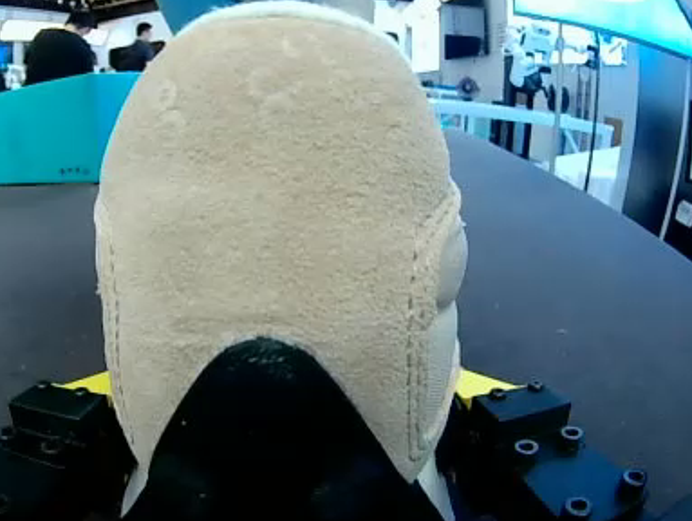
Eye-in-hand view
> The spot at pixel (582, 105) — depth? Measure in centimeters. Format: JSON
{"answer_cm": 293.9}
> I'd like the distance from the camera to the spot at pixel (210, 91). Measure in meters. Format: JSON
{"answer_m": 0.051}
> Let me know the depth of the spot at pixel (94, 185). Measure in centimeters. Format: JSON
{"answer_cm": 39.1}
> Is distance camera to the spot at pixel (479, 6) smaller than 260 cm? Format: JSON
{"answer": false}
